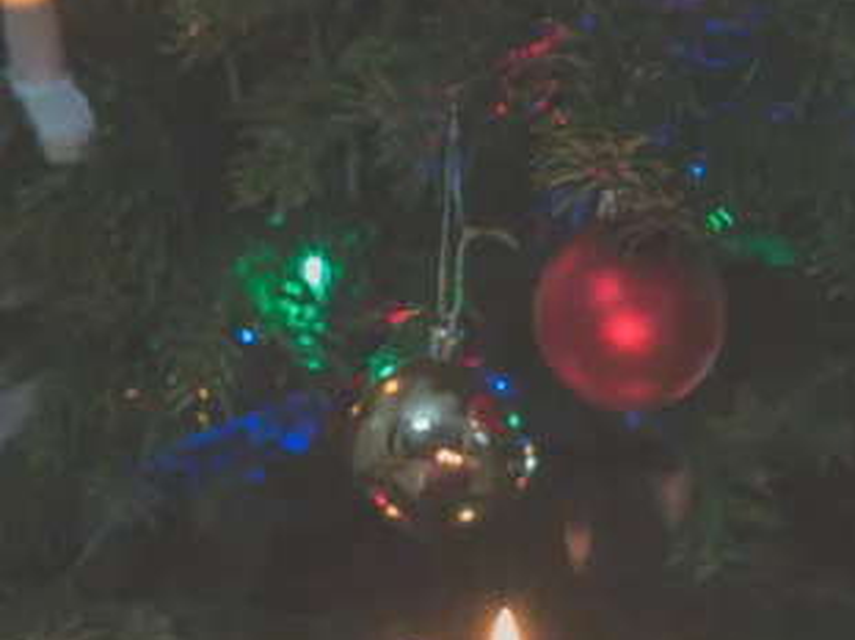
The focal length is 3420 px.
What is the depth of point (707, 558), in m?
1.171
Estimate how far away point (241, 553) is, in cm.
130.3
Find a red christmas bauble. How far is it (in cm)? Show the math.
Location: (627, 324)
Edges: (536, 296), (718, 348)
Apparent size = √((718 - 536)² + (348 - 296)²) = 189 px
Real size ≈ 6.1 cm
Depth = focal length × real size / apparent size = 3420 × 6.1 / 189 = 110.4 cm
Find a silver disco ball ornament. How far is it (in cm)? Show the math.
Location: (442, 445)
Edges: (354, 459), (525, 434)
Apparent size = √((525 - 354)² + (459 - 434)²) = 173 px
Real size ≈ 5.6 cm
Depth = focal length × real size / apparent size = 3420 × 5.6 / 173 = 110.7 cm
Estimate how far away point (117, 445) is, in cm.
125.8
